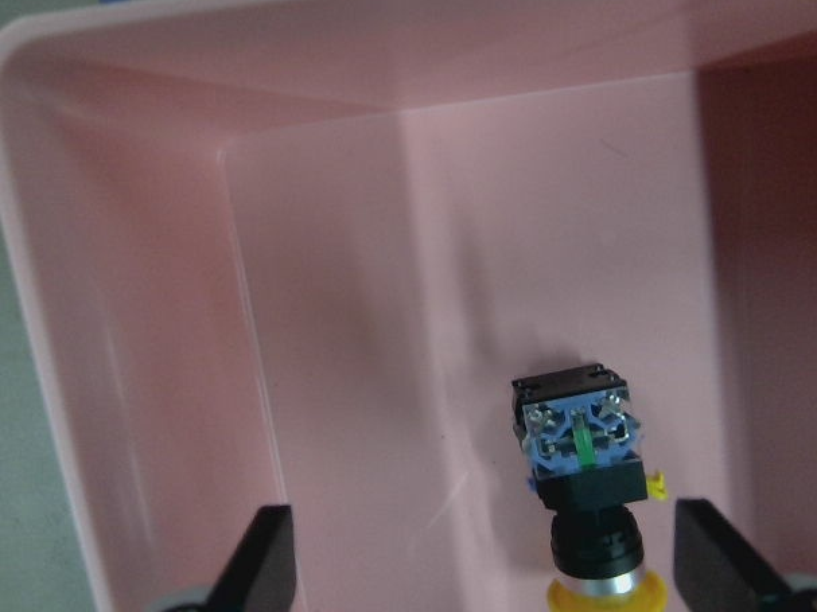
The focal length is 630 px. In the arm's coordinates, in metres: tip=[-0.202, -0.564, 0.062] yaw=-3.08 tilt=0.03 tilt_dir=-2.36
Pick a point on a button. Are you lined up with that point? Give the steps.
Button: at (584, 478)
Where the gripper would land: (465, 443)
Error right in the picture ≈ 0.035 m
Error up in the picture ≈ -0.002 m
Picture right, in the arm's axes = (cos(yaw), sin(yaw)) = (cos(-3.08), sin(-3.08)) = (-0.998, -0.062)
Picture up, in the arm's axes = (-sin(yaw), cos(yaw)) = (0.062, -0.998)
Move = error right · picture right + error up · picture up = 0.035 · (-0.998, -0.062) + (-0.002) · (0.062, -0.998) = (-0.035, 0.000) m
Goal = tip + move = (-0.202, -0.564) + (-0.035, 0.000) = (-0.237, -0.564) m
Length of the move = √((-0.035)² + 0.000²) = 0.035 m
Lined up (within 0.02 m)? 0.035 ≥ 0.02, so no
